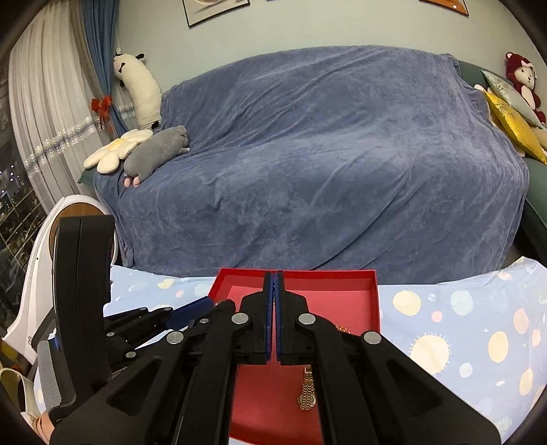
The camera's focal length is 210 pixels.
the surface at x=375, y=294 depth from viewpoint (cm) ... 24
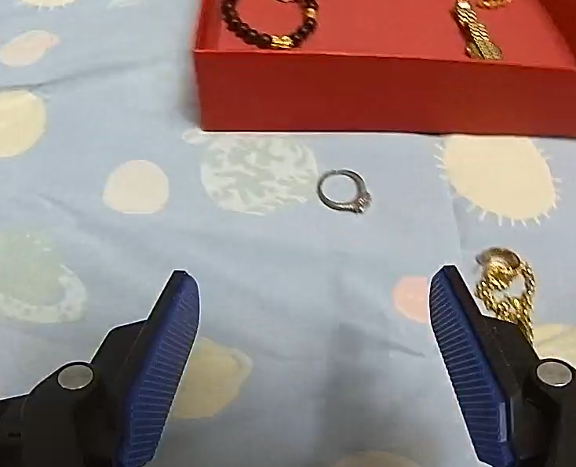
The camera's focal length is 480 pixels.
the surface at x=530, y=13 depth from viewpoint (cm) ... 29
